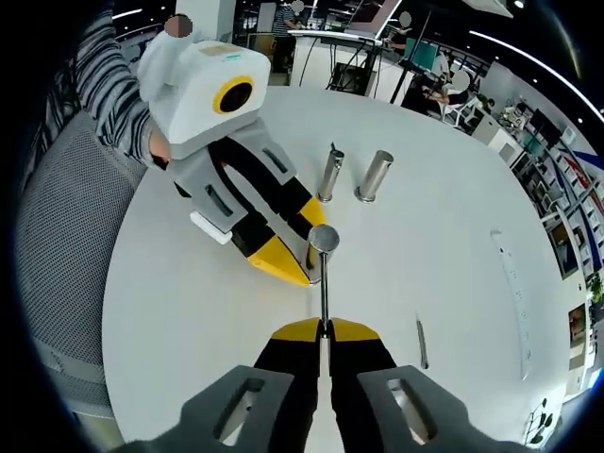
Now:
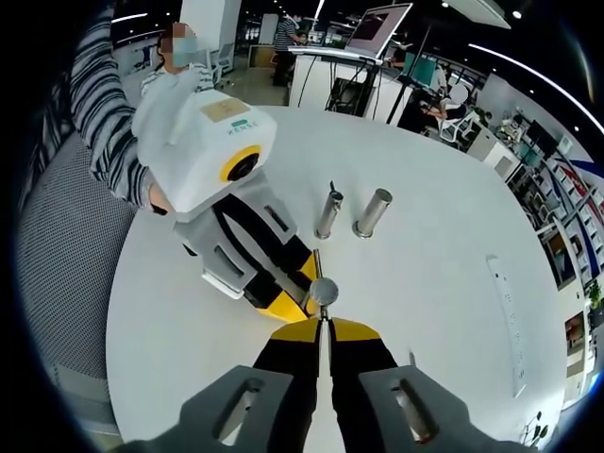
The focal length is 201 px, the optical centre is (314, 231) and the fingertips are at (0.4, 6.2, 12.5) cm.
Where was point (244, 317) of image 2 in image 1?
[243, 278]
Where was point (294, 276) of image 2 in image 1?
[294, 222]
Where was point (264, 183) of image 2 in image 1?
[262, 129]
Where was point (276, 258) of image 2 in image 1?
[275, 203]
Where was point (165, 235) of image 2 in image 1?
[167, 198]
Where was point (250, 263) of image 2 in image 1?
[241, 203]
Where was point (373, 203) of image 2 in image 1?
[374, 165]
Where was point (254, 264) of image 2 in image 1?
[245, 205]
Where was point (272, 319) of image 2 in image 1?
[266, 274]
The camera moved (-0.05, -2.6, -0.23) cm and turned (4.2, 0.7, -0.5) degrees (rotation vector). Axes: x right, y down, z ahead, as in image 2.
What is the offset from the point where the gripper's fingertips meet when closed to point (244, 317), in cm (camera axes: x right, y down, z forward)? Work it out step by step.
Same point in image 1: (243, 278)
Lens distortion: too large to triangulate
Estimated depth ≈ 16.2 cm
Right of the camera ≈ -6.3 cm
Down from the camera ≈ 7.8 cm
From the fingertips = (right, down, depth) - fingertips = (-6.3, 7.8, 16.2) - (0.4, 6.2, 12.5) = (-6.7, 1.6, 3.7) cm
Between the fingers? no
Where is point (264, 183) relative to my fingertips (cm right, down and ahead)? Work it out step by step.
Same point in image 1: (262, 129)
Lens distortion: too large to triangulate
Estimated depth ≈ 15.7 cm
Right of the camera ≈ -4.0 cm
Down from the camera ≈ -3.9 cm
From the fingertips = (right, down, depth) - fingertips = (-4.0, -3.9, 15.7) - (0.4, 6.2, 12.5) = (-4.4, -10.1, 3.2) cm
Between the fingers? no
